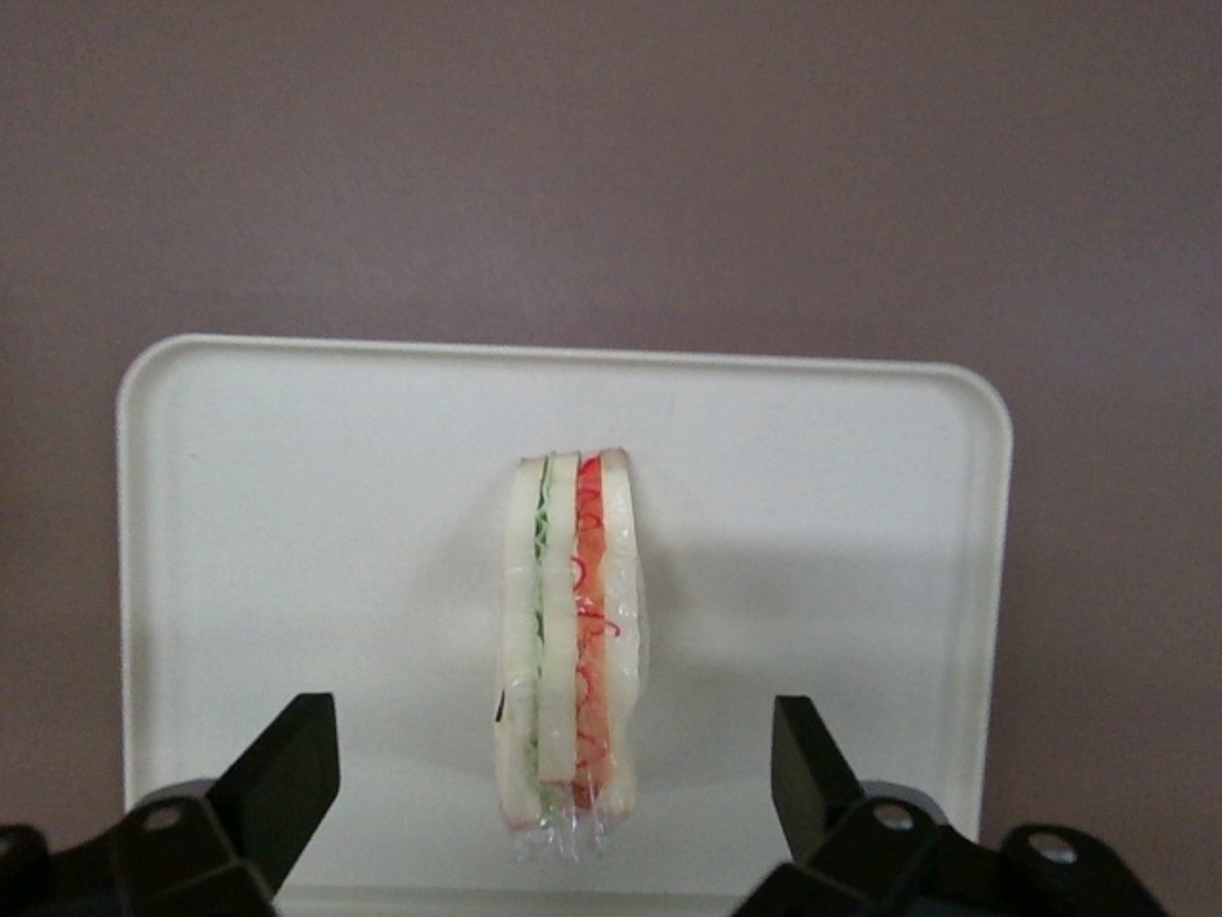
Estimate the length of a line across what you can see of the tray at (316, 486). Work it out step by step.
Real span ≈ 38.8 cm
Edges: (122, 620), (992, 653)
Apparent span = √((992 − 122)² + (653 − 620)²) = 871 px
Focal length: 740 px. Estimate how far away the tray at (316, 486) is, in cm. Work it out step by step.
Distance from the camera = focal length × real span ÷ apparent span = 740 × 38.8 ÷ 871 = 33.0 cm
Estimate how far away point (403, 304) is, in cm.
31.9
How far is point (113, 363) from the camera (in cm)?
31.8
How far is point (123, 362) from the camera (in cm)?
31.8
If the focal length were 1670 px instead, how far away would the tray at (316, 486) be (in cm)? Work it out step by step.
Distance from the camera = focal length × real span ÷ apparent span = 1670 × 38.8 ÷ 871 = 74.4 cm
